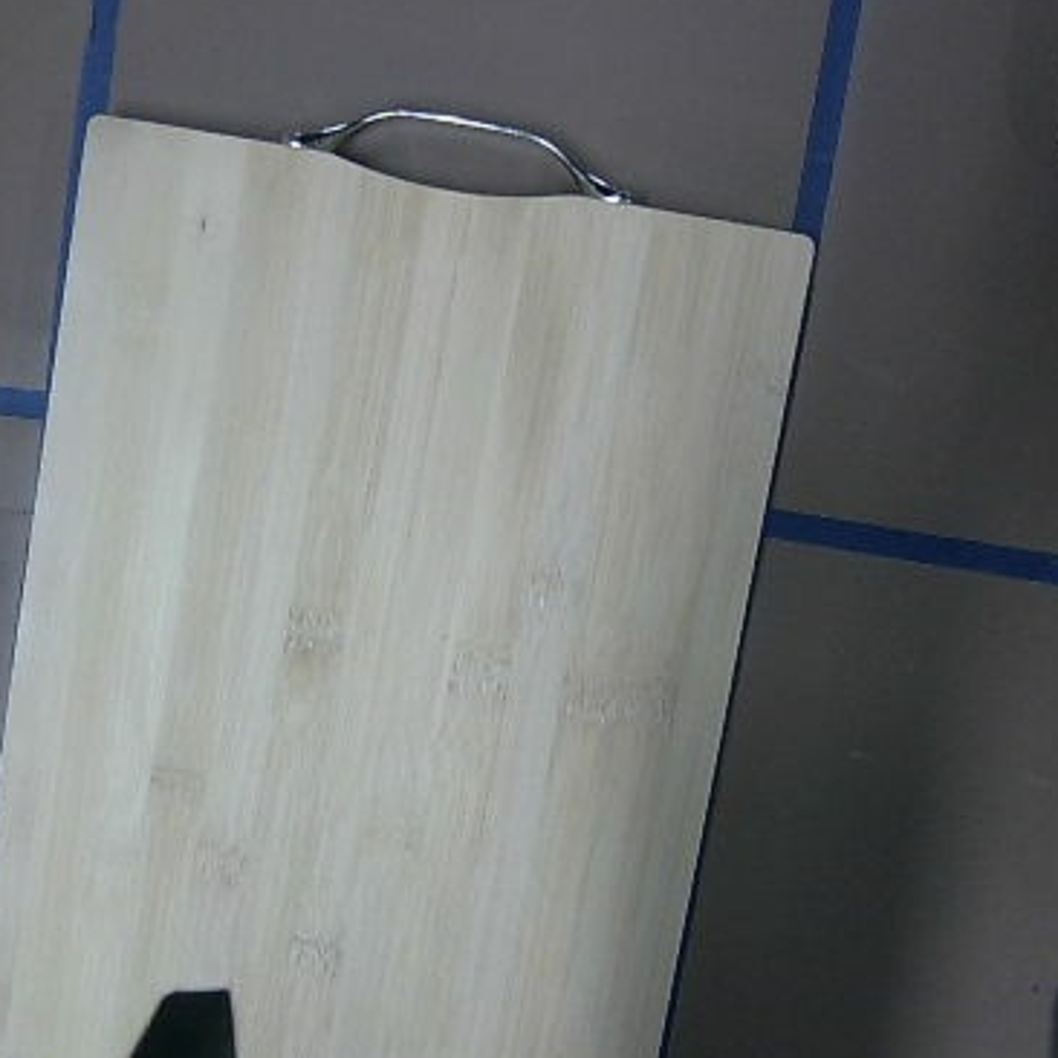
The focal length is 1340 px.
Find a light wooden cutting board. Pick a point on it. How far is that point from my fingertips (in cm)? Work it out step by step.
Where the fingertips would meet: pixel (632, 1023), depth ≈ 16.0 cm
Light wooden cutting board: pixel (409, 472), depth ≈ 45.1 cm
Forward = object depth - fingertip depth = 45.1 - 16.0 = 29.1 cm
Right of the fingertips ≈ -5.3 cm
Down from the fingertips ≈ -8.1 cm
Straight-line distance = √(forward² + right² + down²) = √(29.1² + (-5.3)² + (-8.1)²) = 30.7 cm
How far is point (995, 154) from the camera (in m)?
0.437
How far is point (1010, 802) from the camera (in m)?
0.459
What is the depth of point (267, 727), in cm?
46.2
